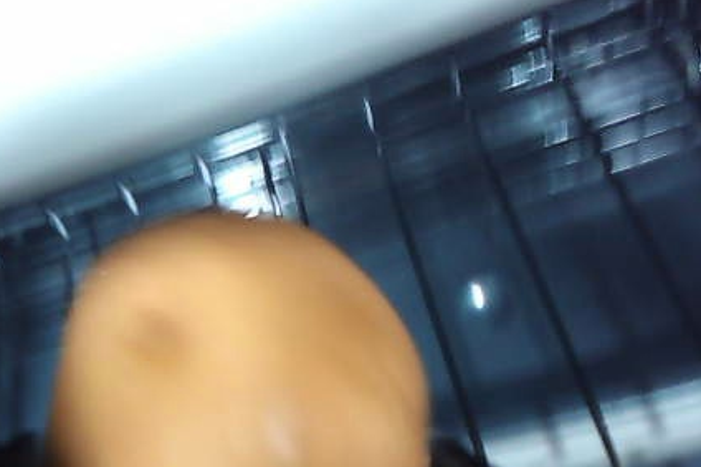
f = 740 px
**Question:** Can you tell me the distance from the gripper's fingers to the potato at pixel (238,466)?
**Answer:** 41 mm

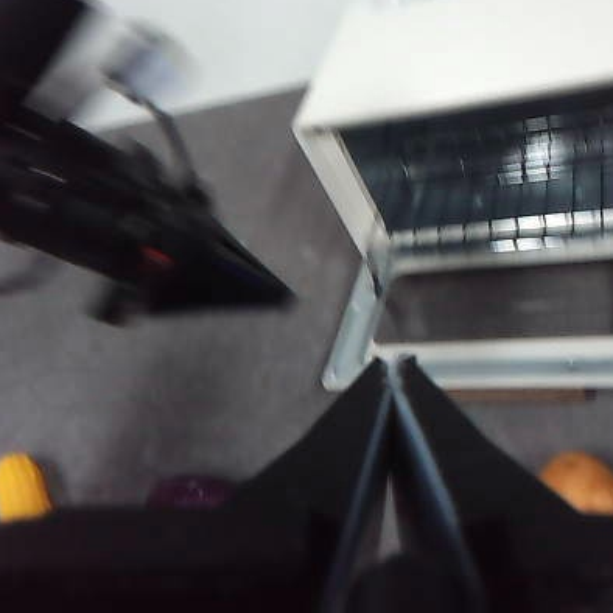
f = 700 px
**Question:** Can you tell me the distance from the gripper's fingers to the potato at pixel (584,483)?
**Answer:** 366 mm

